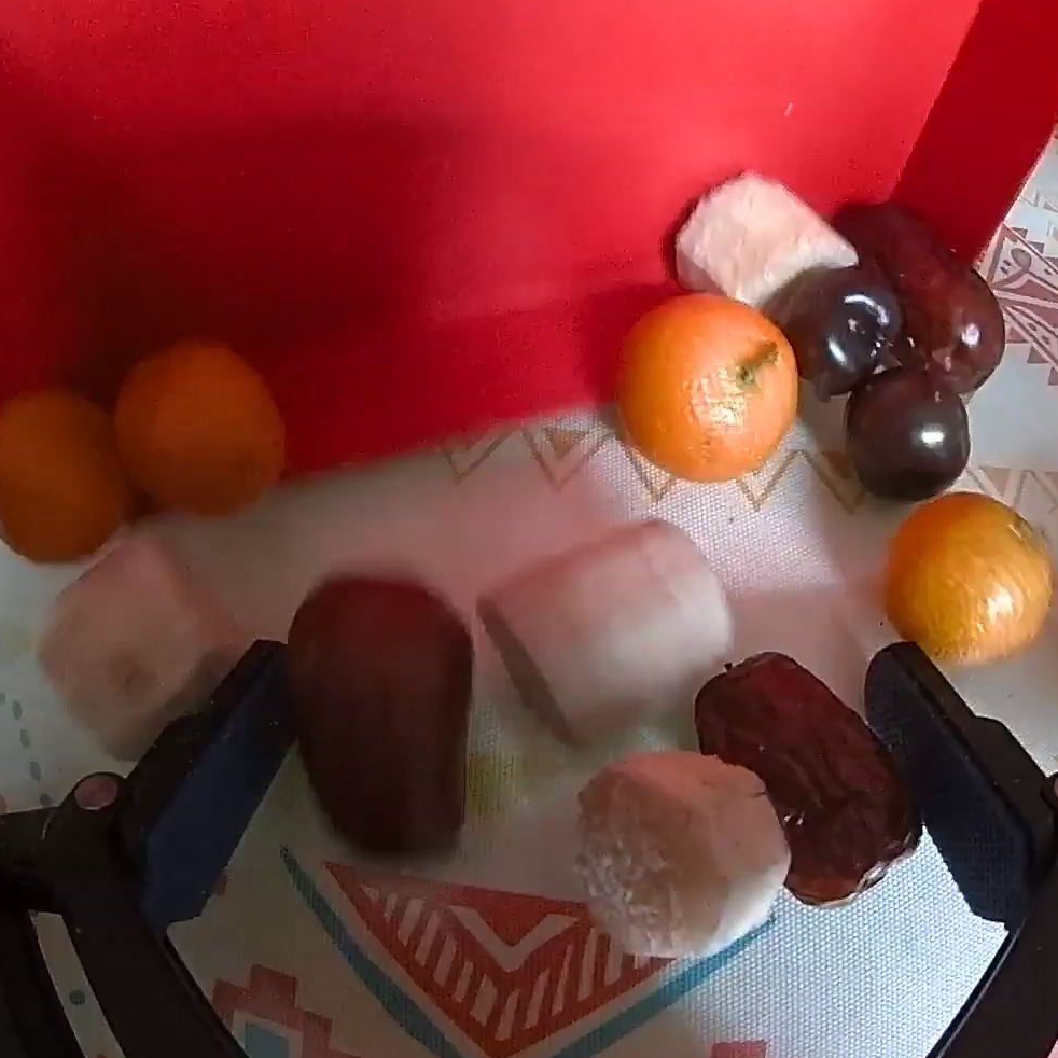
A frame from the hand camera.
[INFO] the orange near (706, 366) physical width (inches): 1.4
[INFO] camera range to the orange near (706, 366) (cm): 12.3
